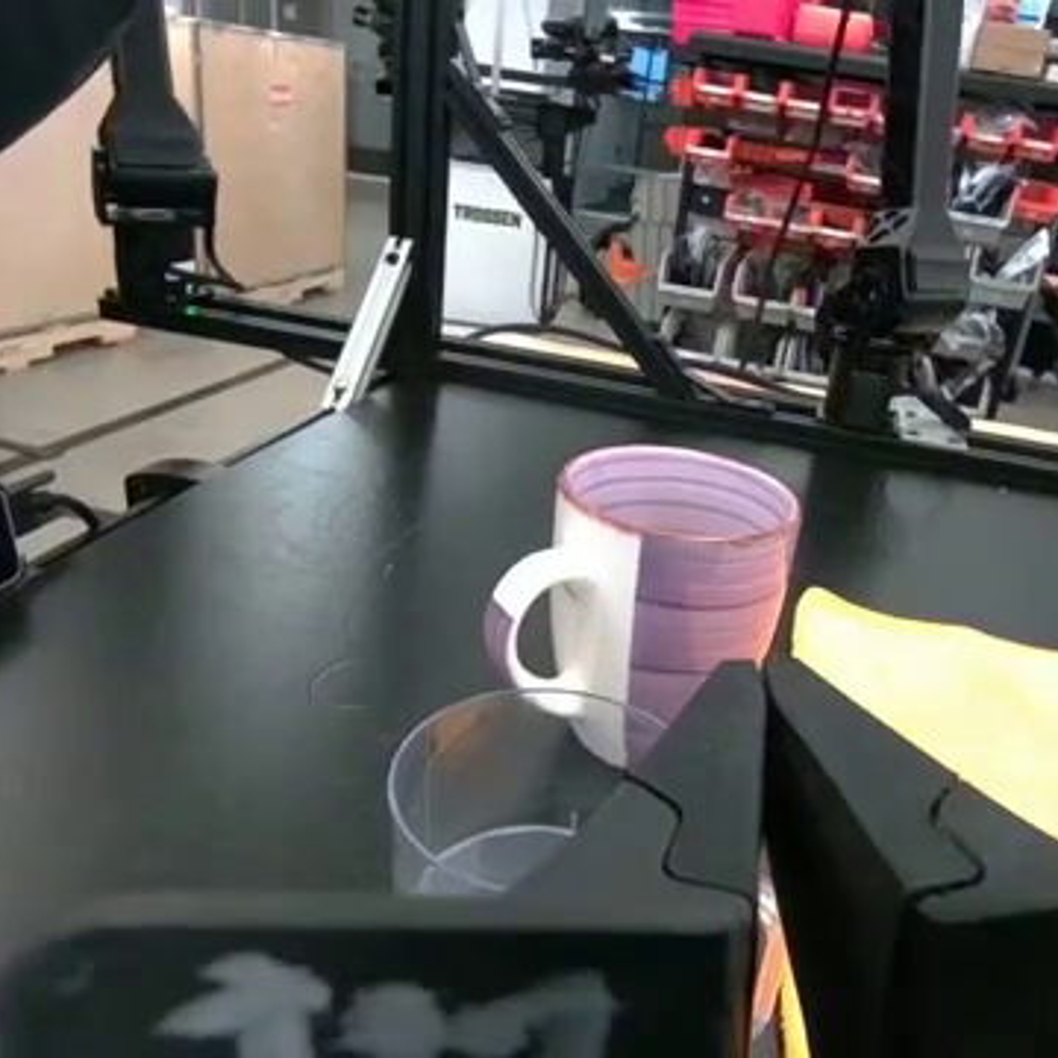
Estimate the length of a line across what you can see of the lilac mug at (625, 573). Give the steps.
Physical span ≈ 8.7 cm
Endpoints: (536, 553), (780, 609)
Span in pixels = √((780 - 536)² + (609 - 553)²) = 250 px
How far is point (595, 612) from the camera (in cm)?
31.0
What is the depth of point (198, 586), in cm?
42.8
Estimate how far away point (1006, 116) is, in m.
2.109
